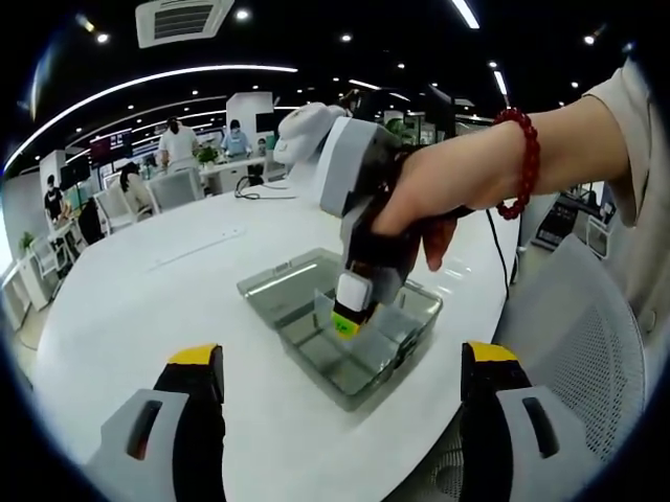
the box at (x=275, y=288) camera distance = 11.6 inches
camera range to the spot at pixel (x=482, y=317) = 10.3 inches
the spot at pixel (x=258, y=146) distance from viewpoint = 144.3 inches
